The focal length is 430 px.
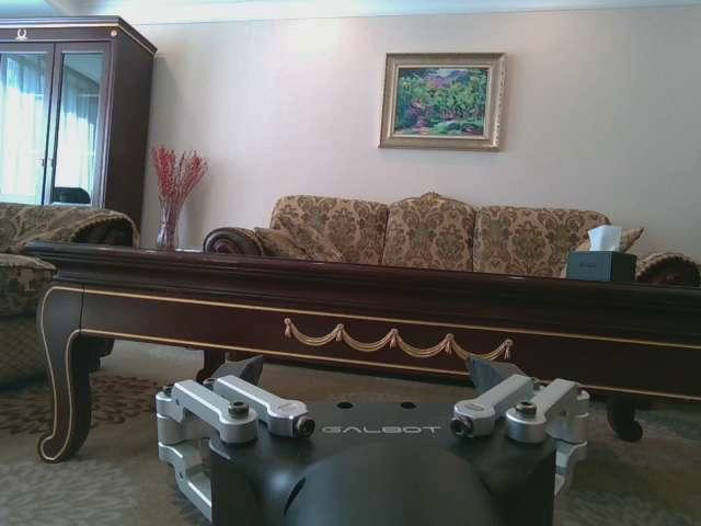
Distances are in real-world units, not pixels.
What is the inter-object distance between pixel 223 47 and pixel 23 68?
1.412 meters

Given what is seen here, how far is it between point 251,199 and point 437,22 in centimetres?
178.4

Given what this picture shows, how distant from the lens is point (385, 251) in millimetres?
2641

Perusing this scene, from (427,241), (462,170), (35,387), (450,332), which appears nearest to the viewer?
(450,332)

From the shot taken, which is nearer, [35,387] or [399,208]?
[35,387]

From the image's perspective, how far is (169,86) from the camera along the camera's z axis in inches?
128.17

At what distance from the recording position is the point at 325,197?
2.771 meters

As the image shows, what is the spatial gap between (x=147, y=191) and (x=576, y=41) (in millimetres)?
3190

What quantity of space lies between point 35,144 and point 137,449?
289.1 centimetres

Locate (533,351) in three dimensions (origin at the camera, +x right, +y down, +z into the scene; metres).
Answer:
(0.357, 0.161, 0.807)

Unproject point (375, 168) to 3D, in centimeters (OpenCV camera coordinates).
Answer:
(20.5, -67.6, 296.3)

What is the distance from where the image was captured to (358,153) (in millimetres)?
2986

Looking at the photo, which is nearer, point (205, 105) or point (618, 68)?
point (618, 68)

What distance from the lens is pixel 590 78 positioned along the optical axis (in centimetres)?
272.8

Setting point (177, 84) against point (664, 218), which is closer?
point (664, 218)

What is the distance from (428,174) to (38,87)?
2.816 m

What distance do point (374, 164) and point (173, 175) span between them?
142.4 centimetres

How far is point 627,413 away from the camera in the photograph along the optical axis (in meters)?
1.405

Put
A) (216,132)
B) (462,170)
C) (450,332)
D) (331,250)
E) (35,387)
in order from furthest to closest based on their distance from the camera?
(216,132), (462,170), (331,250), (35,387), (450,332)

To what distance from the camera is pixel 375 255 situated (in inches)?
101.09

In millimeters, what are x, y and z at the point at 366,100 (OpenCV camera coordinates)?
(146, -1158, 2985)

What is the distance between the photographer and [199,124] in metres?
3.204

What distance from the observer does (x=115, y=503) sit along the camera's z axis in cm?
84.2
